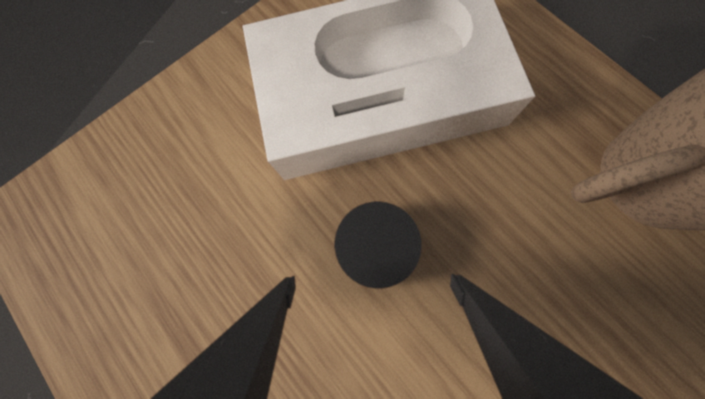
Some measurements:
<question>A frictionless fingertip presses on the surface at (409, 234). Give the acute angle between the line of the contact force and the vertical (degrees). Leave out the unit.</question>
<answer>0</answer>
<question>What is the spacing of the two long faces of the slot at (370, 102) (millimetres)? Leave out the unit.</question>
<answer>8</answer>
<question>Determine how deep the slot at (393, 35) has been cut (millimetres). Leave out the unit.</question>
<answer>19</answer>
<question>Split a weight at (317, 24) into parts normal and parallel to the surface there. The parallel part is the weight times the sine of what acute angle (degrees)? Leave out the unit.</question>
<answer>1</answer>
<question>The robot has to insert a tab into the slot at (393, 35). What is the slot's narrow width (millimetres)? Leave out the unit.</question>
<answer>45</answer>
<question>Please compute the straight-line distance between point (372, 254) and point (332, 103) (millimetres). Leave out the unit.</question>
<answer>85</answer>
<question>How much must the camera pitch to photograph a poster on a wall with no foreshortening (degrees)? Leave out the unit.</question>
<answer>76</answer>
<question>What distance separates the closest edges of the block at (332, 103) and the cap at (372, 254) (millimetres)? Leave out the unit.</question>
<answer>32</answer>
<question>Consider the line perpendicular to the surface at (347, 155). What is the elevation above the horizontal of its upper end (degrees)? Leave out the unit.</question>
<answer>0</answer>
